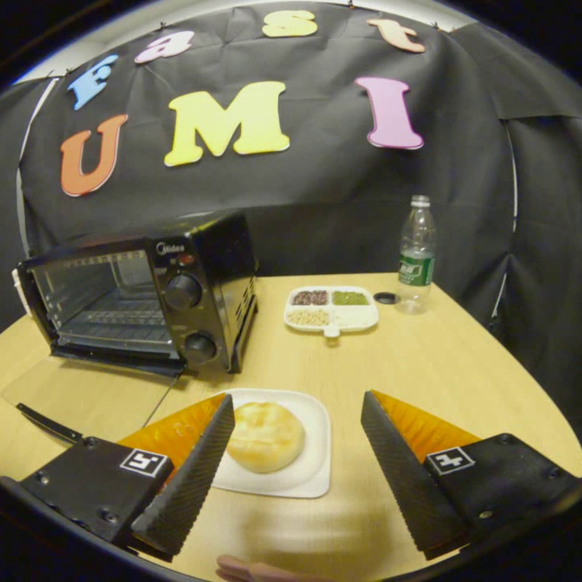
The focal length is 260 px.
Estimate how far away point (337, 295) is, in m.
0.469
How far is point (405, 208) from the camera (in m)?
0.597
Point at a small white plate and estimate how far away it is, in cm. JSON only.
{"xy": [299, 479], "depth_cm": 16.4}
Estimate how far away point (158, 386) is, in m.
0.290
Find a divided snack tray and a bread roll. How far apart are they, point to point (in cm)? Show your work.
Divided snack tray: pixel (349, 318), depth ≈ 39.9 cm
Bread roll: pixel (267, 441), depth ≈ 17.2 cm
Gap in the image plane ≈ 14.3 cm
Depth gap = 39.9 − 17.2 = 22.7 cm
Total distance = √(gap in the image plane² + depth gap²) = √(14.3² + 22.7²) = 26.8 cm
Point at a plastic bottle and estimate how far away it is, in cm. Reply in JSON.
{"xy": [417, 231], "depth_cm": 35.5}
